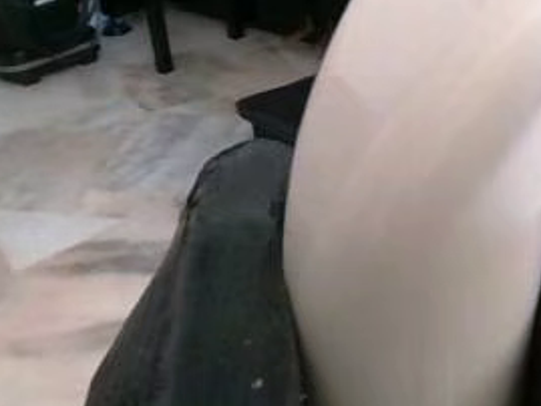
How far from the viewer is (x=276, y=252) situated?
69mm

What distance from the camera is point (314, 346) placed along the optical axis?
65 millimetres

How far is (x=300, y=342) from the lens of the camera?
0.066 metres

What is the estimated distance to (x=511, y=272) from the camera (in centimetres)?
6.1

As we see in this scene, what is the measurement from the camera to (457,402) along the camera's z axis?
65 millimetres

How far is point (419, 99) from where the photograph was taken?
70mm

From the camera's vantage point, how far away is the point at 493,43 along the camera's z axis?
75 mm
